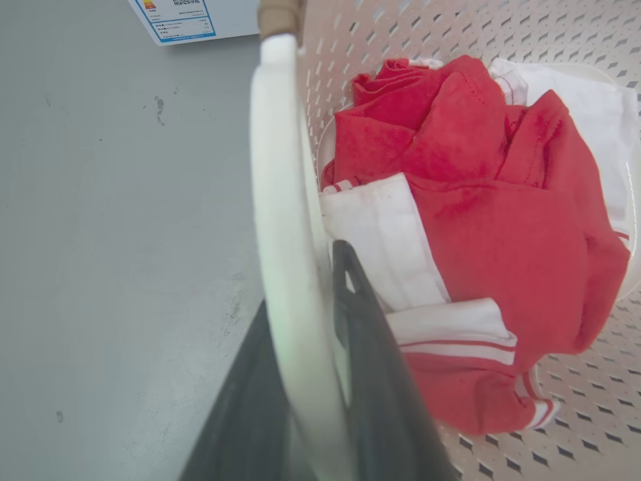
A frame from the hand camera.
Q1. If I'm looking through this camera, how far away is the spot at (139, 94)?
A1. 44.7 cm

Q2. Straight-line distance, the spot at (94, 355) to the spot at (57, 384)?
A2. 5.6 cm

Q3. Camera-to-spot at (40, 171) range?
A3. 43.2 cm

